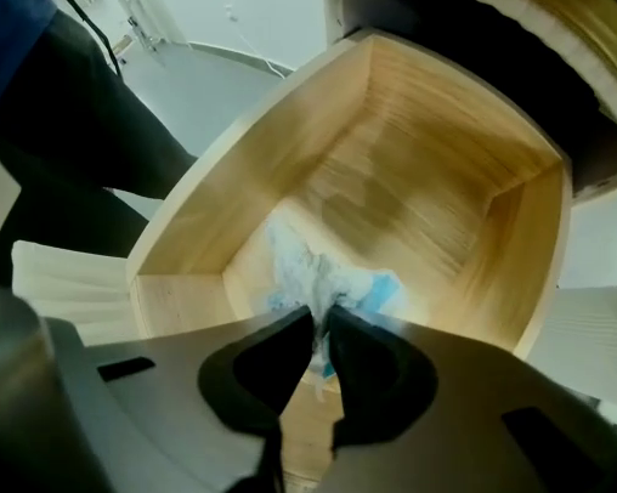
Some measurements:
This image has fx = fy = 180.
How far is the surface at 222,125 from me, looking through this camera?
Around 85.9 cm.
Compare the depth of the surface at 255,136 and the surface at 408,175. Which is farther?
The surface at 408,175.
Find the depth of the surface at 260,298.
Around 18.5 cm.
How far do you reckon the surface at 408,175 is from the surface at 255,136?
Around 15.9 cm.
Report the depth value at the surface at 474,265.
Around 13.5 cm.
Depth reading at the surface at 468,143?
Around 12.6 cm.
